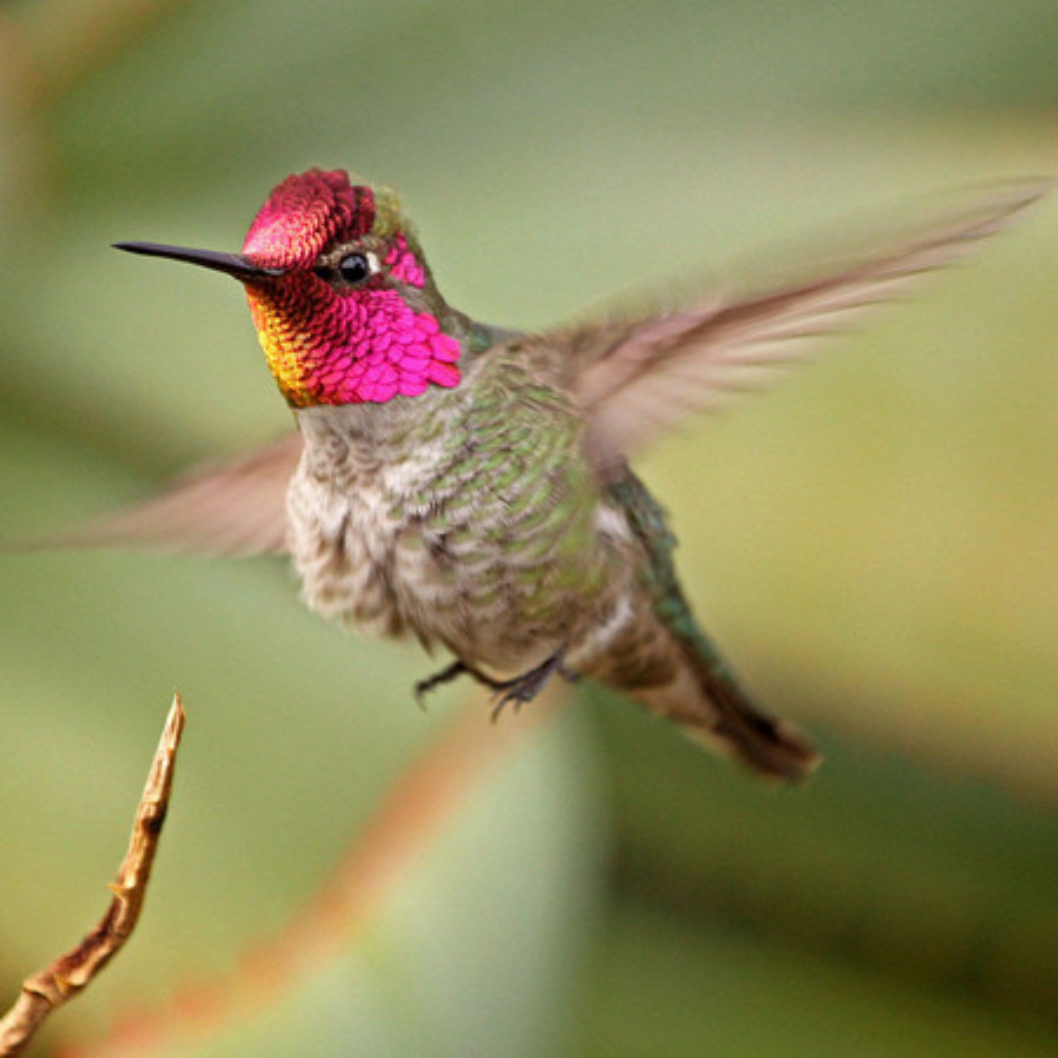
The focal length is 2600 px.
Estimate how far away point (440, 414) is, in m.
0.265
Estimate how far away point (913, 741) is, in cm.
37.4
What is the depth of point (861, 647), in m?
0.377
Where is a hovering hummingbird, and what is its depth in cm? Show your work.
Location: (497, 452)
Opposite edges: (74, 537), (990, 233)
Size in the image = sqrt((990 - 74)^2 + (537 - 233)^2) = 965 px
Actual size ≈ 10.0 cm
Depth = focal length * actual size / size in the image = 2600 * 10.0 / 965 = 26.9 cm
